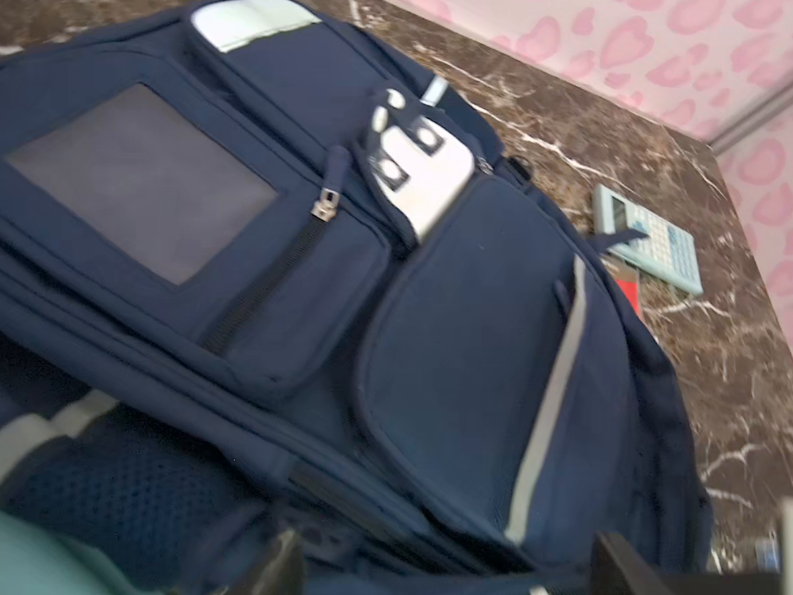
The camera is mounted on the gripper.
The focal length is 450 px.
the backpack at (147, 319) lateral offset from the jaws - Left 11.7 centimeters.
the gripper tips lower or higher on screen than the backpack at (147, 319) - Lower.
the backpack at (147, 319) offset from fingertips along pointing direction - 9.3 centimeters.
